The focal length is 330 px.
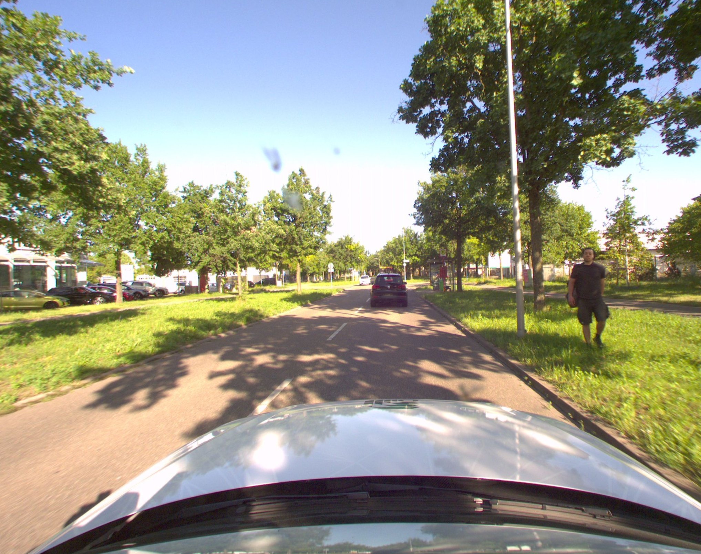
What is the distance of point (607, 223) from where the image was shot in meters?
15.8

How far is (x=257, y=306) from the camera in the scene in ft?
57.9

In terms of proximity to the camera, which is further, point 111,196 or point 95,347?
point 111,196

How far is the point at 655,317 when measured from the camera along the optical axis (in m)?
7.28

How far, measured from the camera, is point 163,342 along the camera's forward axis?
8.92m

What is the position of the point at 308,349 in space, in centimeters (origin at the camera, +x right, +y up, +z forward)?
(-84, -150, 716)

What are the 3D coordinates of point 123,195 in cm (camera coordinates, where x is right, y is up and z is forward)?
(-615, 222, 990)

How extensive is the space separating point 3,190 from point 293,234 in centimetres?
2103

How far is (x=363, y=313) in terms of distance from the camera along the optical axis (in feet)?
45.2

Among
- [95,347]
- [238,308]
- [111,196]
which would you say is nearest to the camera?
[95,347]

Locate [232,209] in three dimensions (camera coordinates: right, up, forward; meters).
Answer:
(-6.38, 3.67, 19.20)

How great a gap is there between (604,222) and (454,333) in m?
13.5

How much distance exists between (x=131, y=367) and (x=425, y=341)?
19.6ft

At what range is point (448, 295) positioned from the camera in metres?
19.6

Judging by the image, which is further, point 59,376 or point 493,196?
point 493,196

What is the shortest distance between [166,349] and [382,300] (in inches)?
374

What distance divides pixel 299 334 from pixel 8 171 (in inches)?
257

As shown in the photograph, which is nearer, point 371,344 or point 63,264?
point 371,344

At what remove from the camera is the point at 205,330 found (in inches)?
408

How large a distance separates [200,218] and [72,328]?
23.6m

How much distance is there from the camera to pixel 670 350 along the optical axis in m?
4.91

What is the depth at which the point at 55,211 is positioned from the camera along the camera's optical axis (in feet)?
24.9

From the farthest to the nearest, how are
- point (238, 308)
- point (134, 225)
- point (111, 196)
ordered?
1. point (134, 225)
2. point (238, 308)
3. point (111, 196)
